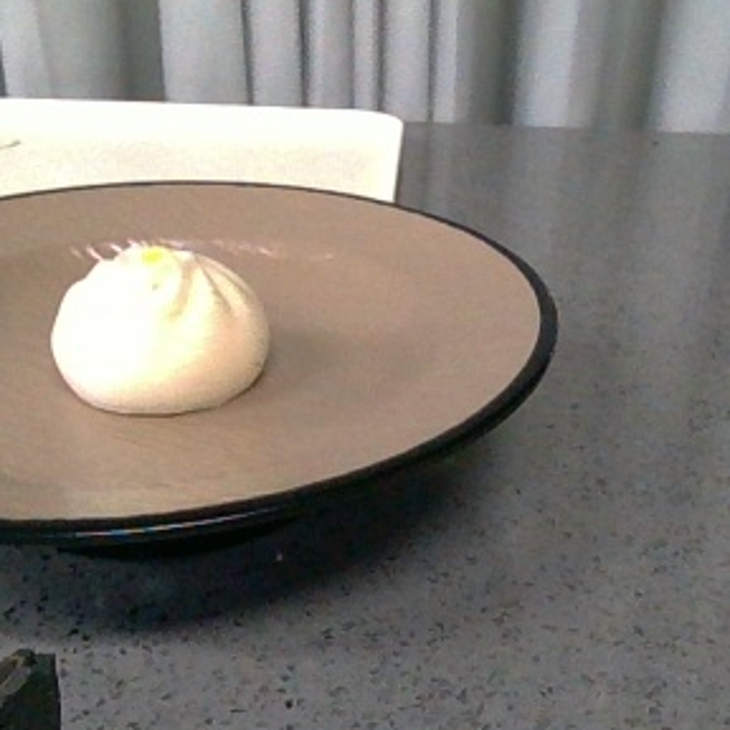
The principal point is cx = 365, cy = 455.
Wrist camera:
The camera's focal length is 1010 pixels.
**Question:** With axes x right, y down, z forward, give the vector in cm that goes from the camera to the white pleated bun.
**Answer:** (-5.3, -3.2, 25.8)

